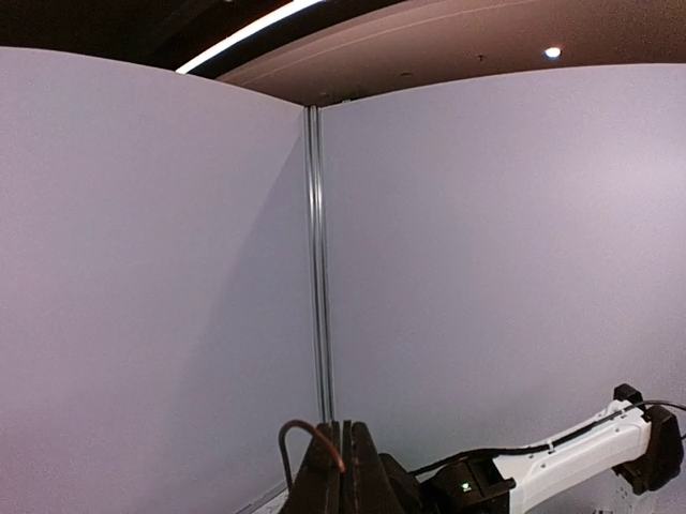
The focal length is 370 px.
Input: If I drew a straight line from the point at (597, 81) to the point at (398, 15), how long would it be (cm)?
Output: about 209.3 cm
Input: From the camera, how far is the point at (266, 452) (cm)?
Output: about 77.3 cm
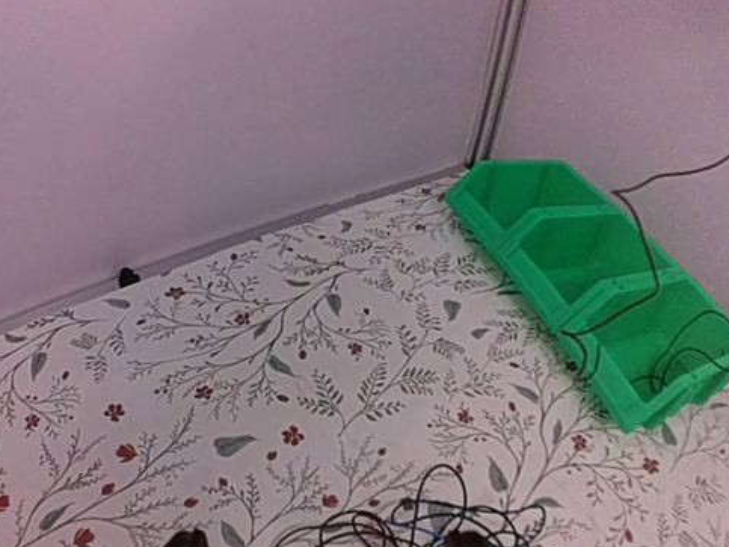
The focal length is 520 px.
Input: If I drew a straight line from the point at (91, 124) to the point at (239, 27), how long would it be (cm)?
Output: about 16.4 cm
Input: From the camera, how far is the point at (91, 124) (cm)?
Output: about 39.4 cm
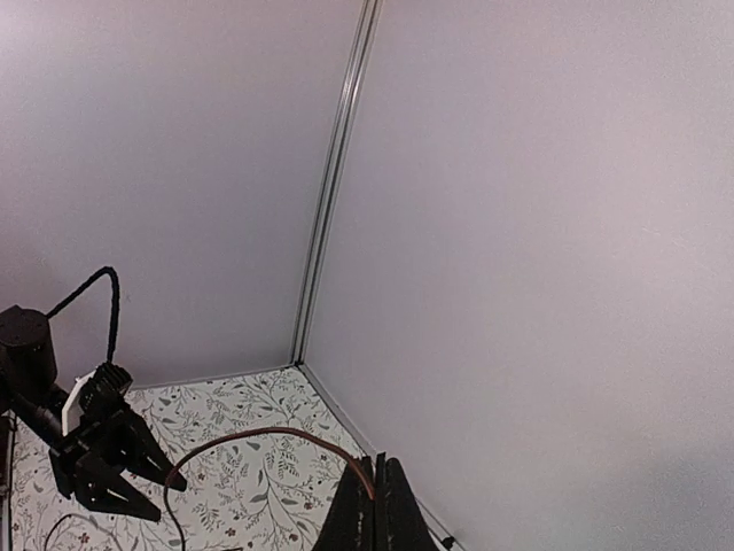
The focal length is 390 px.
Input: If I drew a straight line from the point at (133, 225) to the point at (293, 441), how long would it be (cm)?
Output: about 54.5 cm
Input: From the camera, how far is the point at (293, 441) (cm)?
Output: about 75.3 cm
